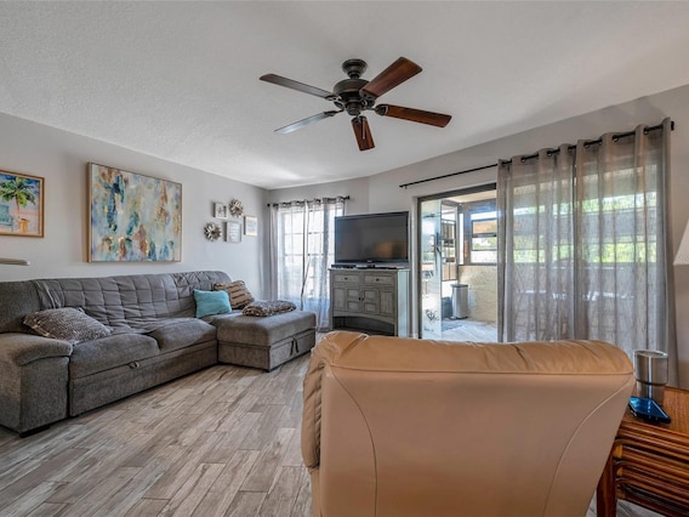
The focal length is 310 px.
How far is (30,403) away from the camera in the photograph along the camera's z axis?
1.93 m

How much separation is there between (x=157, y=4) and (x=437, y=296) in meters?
3.99

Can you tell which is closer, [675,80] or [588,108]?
[675,80]

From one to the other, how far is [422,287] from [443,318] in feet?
1.74

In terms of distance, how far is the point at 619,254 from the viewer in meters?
2.57

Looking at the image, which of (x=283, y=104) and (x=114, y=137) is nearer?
(x=283, y=104)

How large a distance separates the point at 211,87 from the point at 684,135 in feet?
11.3

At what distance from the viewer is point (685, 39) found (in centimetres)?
189

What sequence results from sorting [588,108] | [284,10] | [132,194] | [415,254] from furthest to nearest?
[415,254] > [132,194] > [588,108] > [284,10]

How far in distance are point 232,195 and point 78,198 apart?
2097mm

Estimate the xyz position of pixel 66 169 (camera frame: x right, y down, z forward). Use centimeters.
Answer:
(-277, -88, 297)

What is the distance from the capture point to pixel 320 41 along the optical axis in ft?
5.96

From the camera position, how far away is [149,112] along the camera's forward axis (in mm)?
2622

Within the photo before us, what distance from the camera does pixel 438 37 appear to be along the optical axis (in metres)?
1.81

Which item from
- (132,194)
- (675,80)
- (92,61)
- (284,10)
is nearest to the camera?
(284,10)

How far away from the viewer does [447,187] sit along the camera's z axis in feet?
12.8

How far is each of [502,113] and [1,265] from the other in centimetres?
451

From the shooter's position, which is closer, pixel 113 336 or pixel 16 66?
pixel 16 66

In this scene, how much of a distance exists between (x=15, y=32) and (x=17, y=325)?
206 centimetres

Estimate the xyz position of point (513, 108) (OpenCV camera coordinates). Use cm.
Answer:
(141, -125, 269)

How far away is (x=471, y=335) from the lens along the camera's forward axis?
418 cm

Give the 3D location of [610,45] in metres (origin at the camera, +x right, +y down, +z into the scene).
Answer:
(1.55, -1.25, 1.91)

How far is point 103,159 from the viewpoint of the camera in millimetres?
3260
